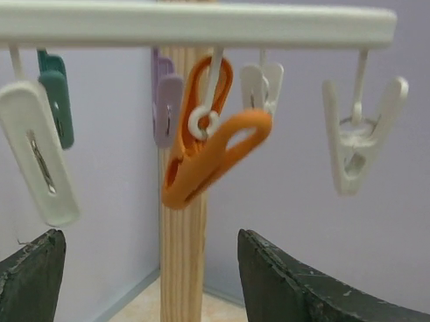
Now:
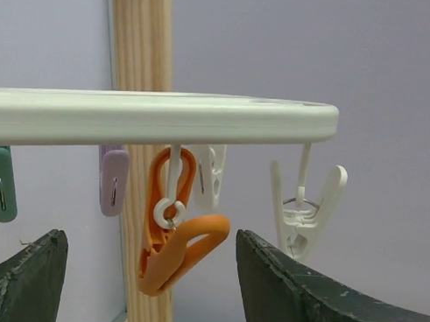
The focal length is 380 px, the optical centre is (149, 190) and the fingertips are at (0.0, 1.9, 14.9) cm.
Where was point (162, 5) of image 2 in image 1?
out of view
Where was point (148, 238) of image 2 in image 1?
[181, 148]
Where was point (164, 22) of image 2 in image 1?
out of view
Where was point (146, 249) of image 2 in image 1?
[178, 157]
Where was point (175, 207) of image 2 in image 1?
[209, 118]
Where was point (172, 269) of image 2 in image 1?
[204, 175]
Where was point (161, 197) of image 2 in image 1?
[197, 104]
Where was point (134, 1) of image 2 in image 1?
out of view
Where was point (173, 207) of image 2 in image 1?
[207, 118]
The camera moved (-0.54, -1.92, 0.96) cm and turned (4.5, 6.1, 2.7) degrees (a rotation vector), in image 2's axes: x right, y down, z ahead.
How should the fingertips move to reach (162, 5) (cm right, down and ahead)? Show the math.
Match in image 1: out of view, so can't triangulate
Depth by eye: about 29.8 cm
Right of the camera: about 1.0 cm
Down from the camera: about -14.7 cm
Offset = (right, down, depth) - fingertips = (1.0, -14.7, 29.8) - (0.0, 1.9, 14.9) = (1.0, -16.6, 14.9) cm
If I closed now, would that point be between the fingertips? no
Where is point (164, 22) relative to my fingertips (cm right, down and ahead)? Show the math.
Match in image 1: out of view, so can't triangulate
Depth by eye: about 30.4 cm
Right of the camera: about 1.1 cm
Down from the camera: about -13.6 cm
Offset = (right, down, depth) - fingertips = (1.1, -13.6, 30.4) - (0.0, 1.9, 14.9) = (1.1, -15.5, 15.5) cm
If I closed now, would that point be between the fingertips? no
